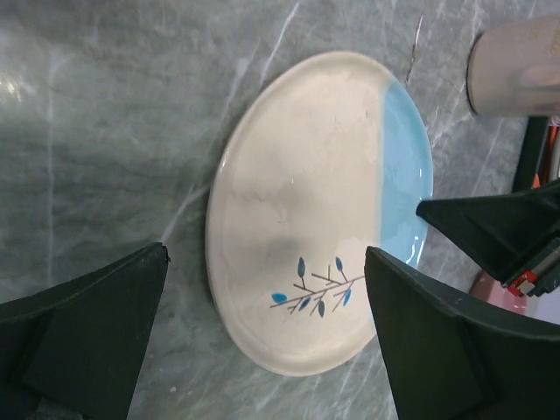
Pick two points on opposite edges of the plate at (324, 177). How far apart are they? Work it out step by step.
True span ≈ 20.5 cm
Edge pixels: (268, 369), (368, 58)
Span in pixels = √((368 - 268)² + (369 - 58)²) = 327 px
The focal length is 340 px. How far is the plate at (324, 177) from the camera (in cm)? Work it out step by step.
Depth = focal length · true span / span in pixels = 340 · 20.5 / 327 = 21.3 cm
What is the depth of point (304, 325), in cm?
22.4
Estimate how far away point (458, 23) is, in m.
0.301
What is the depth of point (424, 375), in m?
0.087
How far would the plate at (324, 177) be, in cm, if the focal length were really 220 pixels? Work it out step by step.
Depth = focal length · true span / span in pixels = 220 · 20.5 / 327 = 13.8 cm
